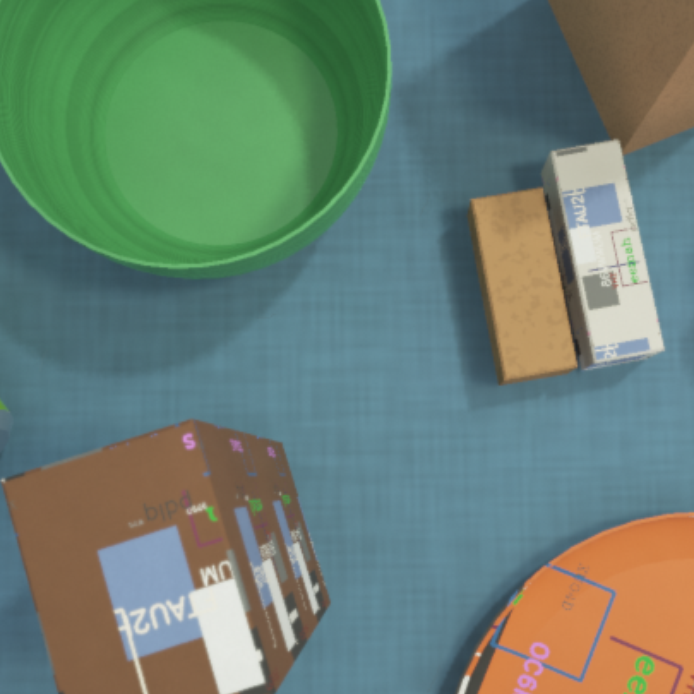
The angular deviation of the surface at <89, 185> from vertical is 34 degrees.
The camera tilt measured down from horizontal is 82 degrees.
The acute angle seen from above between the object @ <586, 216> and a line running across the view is 80 degrees.
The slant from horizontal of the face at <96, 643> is 0 degrees.
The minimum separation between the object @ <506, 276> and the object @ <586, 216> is 4 millimetres.
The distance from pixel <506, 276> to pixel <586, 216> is 33 millimetres.
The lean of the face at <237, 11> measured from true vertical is 40 degrees.
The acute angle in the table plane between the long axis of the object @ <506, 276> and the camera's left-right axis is 81 degrees.
